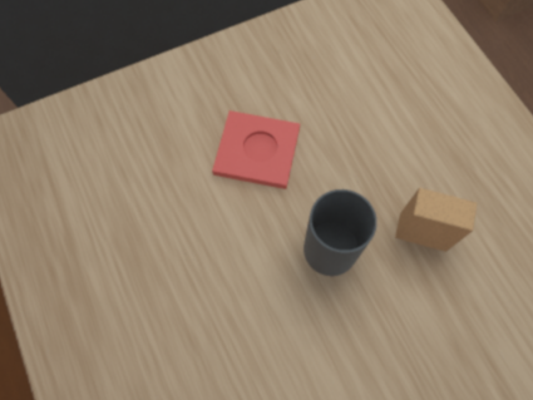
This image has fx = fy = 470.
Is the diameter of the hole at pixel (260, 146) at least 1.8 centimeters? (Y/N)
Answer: Y.
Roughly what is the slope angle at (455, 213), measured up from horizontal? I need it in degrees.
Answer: 0
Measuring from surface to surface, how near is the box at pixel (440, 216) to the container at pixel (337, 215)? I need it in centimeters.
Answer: 3.4
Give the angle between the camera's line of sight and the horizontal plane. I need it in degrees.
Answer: 68
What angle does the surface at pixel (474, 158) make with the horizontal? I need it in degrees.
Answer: 0
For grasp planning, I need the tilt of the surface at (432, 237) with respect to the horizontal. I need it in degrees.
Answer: 90
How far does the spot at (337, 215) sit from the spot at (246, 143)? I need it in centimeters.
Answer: 11.8
